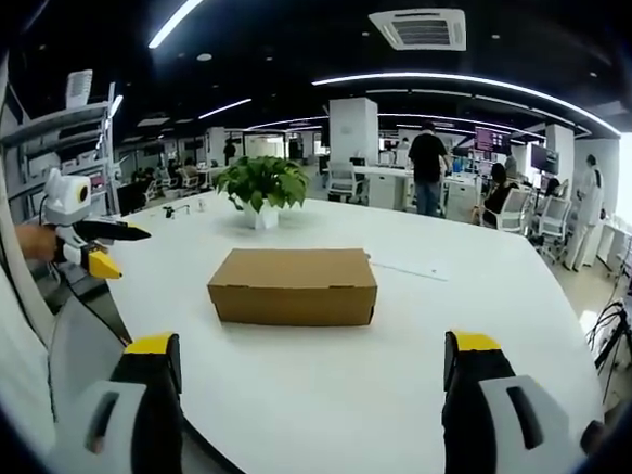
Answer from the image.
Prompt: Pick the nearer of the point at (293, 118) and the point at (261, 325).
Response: The point at (261, 325).

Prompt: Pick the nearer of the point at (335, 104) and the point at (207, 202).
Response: The point at (207, 202).

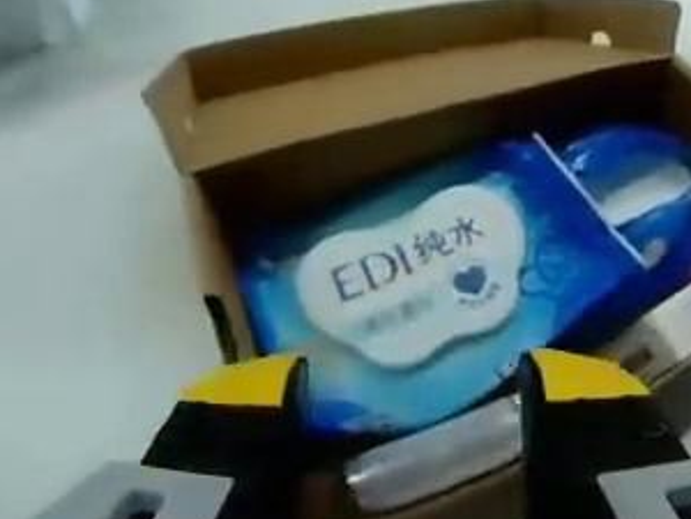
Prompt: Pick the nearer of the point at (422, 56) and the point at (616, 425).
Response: The point at (616, 425).

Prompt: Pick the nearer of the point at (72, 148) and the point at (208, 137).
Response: The point at (208, 137).

